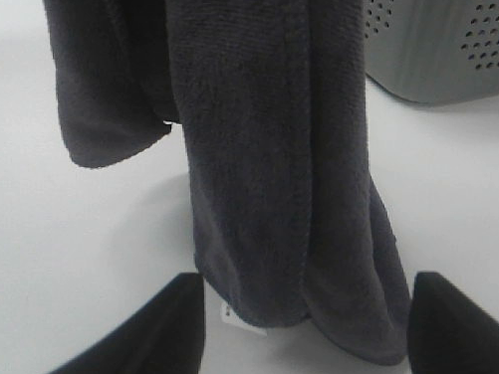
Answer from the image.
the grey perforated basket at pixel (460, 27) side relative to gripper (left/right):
Right
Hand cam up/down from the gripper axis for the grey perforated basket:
Up
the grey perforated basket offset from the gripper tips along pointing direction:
16.7 centimetres
